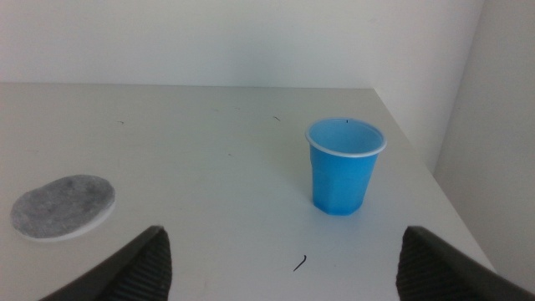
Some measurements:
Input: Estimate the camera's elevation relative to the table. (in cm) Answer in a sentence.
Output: It's 24 cm up.
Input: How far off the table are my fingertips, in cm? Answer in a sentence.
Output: The drop is 16 cm.
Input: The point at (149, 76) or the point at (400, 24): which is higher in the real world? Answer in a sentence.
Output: The point at (400, 24) is higher.
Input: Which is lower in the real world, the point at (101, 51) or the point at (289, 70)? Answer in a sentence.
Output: It's the point at (289, 70).
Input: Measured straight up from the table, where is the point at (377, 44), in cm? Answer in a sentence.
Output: It's 8 cm up.
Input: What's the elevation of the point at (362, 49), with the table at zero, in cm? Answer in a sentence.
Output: It's 7 cm up.
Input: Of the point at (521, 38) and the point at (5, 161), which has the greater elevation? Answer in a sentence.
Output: The point at (521, 38) is higher.
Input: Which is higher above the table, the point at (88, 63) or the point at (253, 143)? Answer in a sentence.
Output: The point at (88, 63) is higher.
